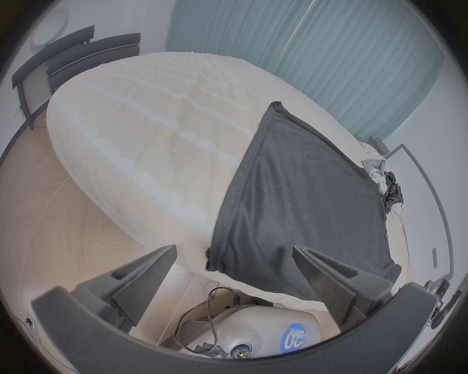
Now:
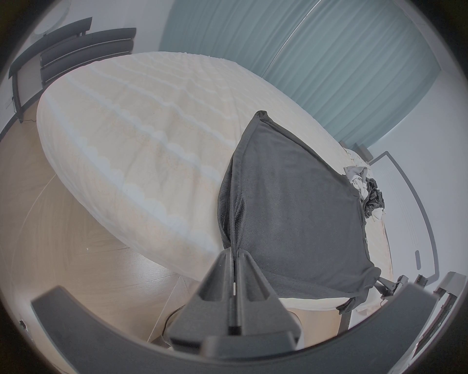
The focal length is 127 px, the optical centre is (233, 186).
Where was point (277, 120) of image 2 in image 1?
[292, 111]
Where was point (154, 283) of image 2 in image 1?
[168, 282]
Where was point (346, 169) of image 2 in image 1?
[364, 162]
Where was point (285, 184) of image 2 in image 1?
[307, 174]
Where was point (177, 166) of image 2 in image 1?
[192, 154]
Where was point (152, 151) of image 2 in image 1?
[165, 139]
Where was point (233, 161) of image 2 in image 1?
[252, 149]
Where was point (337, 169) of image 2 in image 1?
[356, 162]
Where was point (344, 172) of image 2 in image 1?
[362, 165]
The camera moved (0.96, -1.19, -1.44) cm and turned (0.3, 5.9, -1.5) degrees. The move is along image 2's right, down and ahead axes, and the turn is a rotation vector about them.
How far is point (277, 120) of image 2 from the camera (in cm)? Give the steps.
Match in image 1: (292, 111)
Lens distortion: too large to triangulate
Depth by eye ~ 38.9 cm
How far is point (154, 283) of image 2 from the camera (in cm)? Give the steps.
Match in image 1: (168, 282)
Lens distortion: too large to triangulate
Depth by eye ~ 34.4 cm
